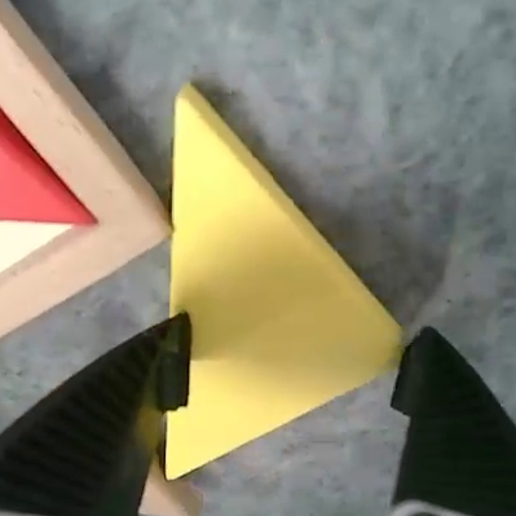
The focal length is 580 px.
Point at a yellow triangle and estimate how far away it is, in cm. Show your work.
Pixel: (290, 330)
Endpoints: (171, 281), (364, 286)
Span in the image = sqrt((364 - 171)^2 + (286 - 281)^2) = 193 px
Real span: about 3.6 cm
Distance = focal length * real span / span in the image = 580 * 3.6 / 193 = 10.8 cm
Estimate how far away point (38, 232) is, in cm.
11.4
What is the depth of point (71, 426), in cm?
9.2
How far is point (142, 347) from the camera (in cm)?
11.0
